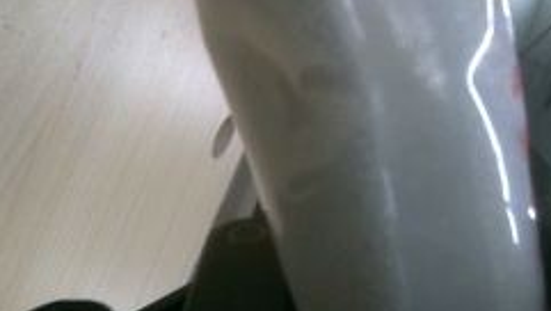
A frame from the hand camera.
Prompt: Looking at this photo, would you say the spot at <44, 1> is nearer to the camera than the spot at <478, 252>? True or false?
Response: false

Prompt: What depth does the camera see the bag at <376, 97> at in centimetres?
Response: ~5.9 cm

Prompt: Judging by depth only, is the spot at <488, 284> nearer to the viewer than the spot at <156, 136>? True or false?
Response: true

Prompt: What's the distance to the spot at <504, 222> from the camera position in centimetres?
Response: ~6.2 cm

